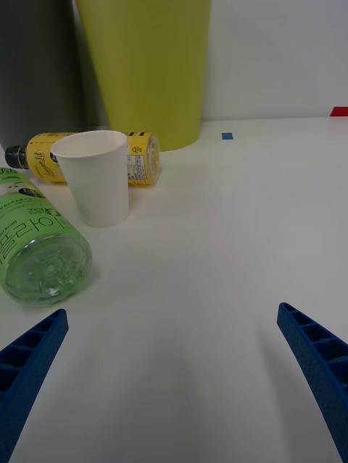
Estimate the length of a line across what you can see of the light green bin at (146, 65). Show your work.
Physical size ≈ 16.7 cm
Edges: (96, 75), (204, 75)
Size in the image = 204 - 96 = 108 px
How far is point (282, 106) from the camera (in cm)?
57.6
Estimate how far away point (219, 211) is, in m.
0.312
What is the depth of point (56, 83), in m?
0.434
